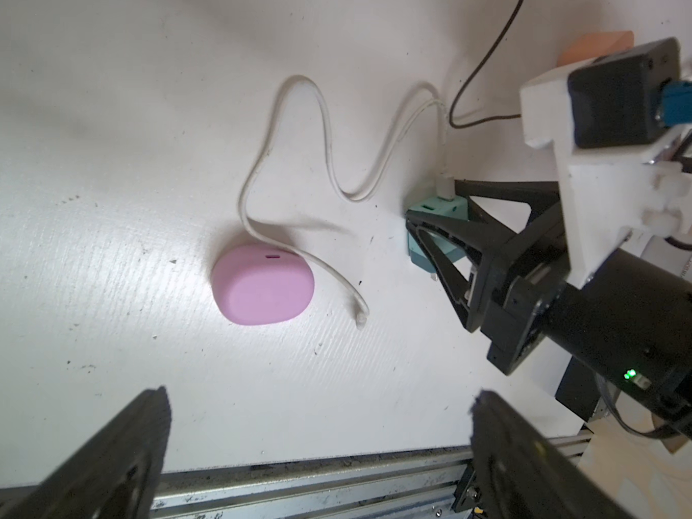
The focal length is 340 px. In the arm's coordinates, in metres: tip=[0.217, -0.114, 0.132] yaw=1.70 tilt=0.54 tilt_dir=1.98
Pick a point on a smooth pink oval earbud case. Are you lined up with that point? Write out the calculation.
Smooth pink oval earbud case: pixel (262, 278)
Going straight down, the gripper lands at: (213, 246)
Error right in the picture ≈ 0.020 m
Error up in the picture ≈ -0.013 m
Picture right, in the arm's axes = (cos(yaw), sin(yaw)) = (cos(1.70), sin(1.70)) = (-0.129, 0.992)
Picture up, in the arm's axes = (-sin(yaw), cos(yaw)) = (-0.992, -0.129)
Move = error right × picture right + error up × picture up = 0.020 × (-0.129, 0.992) + (-0.013) × (-0.992, -0.129) = (0.010, 0.022) m
Target = tip + move = (0.217, -0.114) + (0.010, 0.022) = (0.227, -0.092) m
Length of the move = √(0.010² + 0.022²) = 0.024 m
Lined up (within 0.02 m)? 0.024 ≥ 0.02, so no
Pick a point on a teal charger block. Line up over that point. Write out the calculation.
Teal charger block: pixel (439, 204)
Going straight down, the gripper lands at: (213, 246)
Error right in the picture ≈ 0.162 m
Error up in the picture ≈ 0.003 m
Picture right, in the arm's axes = (cos(yaw), sin(yaw)) = (cos(1.70), sin(1.70)) = (-0.129, 0.992)
Picture up, in the arm's axes = (-sin(yaw), cos(yaw)) = (-0.992, -0.129)
Move = error right × picture right + error up × picture up = 0.162 × (-0.129, 0.992) + 0.003 × (-0.992, -0.129) = (-0.024, 0.160) m
Target = tip + move = (0.217, -0.114) + (-0.024, 0.160) = (0.193, 0.046) m
Length of the move = √((-0.024)² + 0.160²) = 0.162 m
Lined up before moving (within 0.02 m)? 0.162 ≥ 0.02, so no
